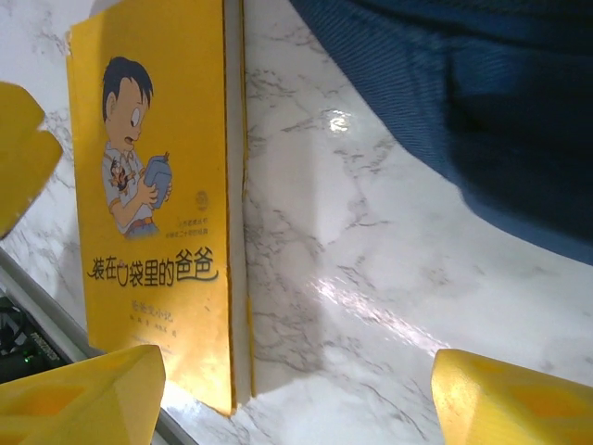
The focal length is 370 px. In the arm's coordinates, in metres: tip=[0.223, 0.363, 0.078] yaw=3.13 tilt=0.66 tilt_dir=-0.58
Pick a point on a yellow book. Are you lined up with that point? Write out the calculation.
Yellow book: pixel (158, 185)
Where the gripper would land if lowered vertically: (387, 303)
Offset right in the picture ≈ -0.119 m
Offset up in the picture ≈ 0.048 m
Picture right, in the arm's axes = (cos(yaw), sin(yaw)) = (cos(3.13), sin(3.13)) = (-1.000, 0.012)
Picture up, in the arm's axes = (-sin(yaw), cos(yaw)) = (-0.012, -1.000)
Move = offset right × picture right + offset up × picture up = -0.119 × (-1.000, 0.012) + 0.048 × (-0.012, -1.000) = (0.118, -0.049) m
Goal = tip + move = (0.223, 0.363) + (0.118, -0.049) = (0.341, 0.314) m
Distance to move = √(0.118² + (-0.049)²) = 0.128 m
Lined up (within 0.02 m)? 0.128 ≥ 0.02, so no
